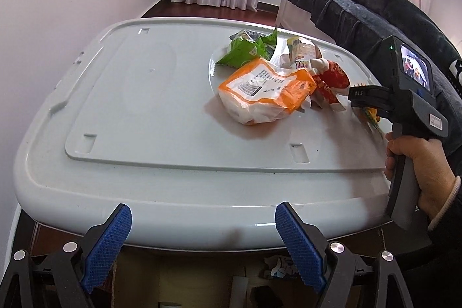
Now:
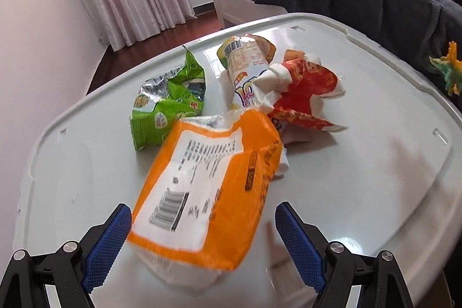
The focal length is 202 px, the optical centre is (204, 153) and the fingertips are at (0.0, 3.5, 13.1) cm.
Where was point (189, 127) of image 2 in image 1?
[264, 64]
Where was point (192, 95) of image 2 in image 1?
[266, 52]
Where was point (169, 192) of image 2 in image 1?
[248, 83]
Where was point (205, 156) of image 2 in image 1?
[271, 79]
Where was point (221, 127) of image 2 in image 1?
[281, 73]
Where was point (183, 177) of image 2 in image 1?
[257, 82]
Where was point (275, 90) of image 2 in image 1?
[318, 69]
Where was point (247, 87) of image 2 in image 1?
[302, 63]
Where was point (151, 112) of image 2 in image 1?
[250, 44]
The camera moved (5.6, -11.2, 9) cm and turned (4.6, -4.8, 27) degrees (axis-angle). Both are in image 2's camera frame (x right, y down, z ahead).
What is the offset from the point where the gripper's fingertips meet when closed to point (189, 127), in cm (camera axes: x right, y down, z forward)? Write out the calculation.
Same point in image 1: (264, 64)
Lens distortion: too large to triangulate
Depth ~ 16.6 cm
Right of the camera = (x - centre x) * depth / focal length = (189 - 204) * 16.6 / 202 = -1.2 cm
Down from the camera = (y - centre y) * depth / focal length = (127 - 153) * 16.6 / 202 = -2.1 cm
Offset = (right, down, depth) - fingertips = (-1.2, -2.1, 16.6) - (0.0, 3.5, 13.1) = (-1.2, -5.6, 3.5) cm
Would closing now pinch that exact spot? no
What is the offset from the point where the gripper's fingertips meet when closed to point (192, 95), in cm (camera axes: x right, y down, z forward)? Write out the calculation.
Same point in image 1: (266, 52)
Lens distortion: too large to triangulate
Depth ~ 19.9 cm
Right of the camera ~ -1.3 cm
Down from the camera ~ -5.9 cm
Offset = (right, down, depth) - fingertips = (-1.3, -5.9, 19.9) - (0.0, 3.5, 13.1) = (-1.3, -9.4, 6.8) cm
Would closing now pinch that exact spot? no
